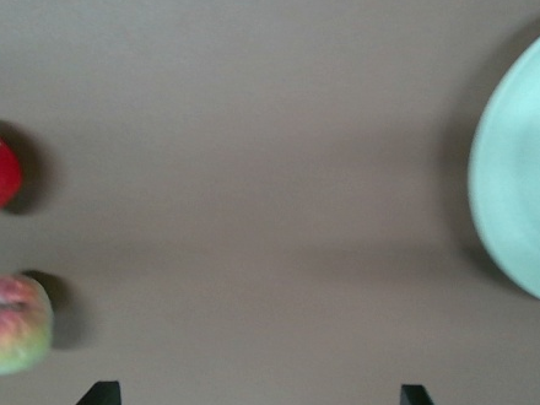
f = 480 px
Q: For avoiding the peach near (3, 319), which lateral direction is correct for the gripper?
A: Right
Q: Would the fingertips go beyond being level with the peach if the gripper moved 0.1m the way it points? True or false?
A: False
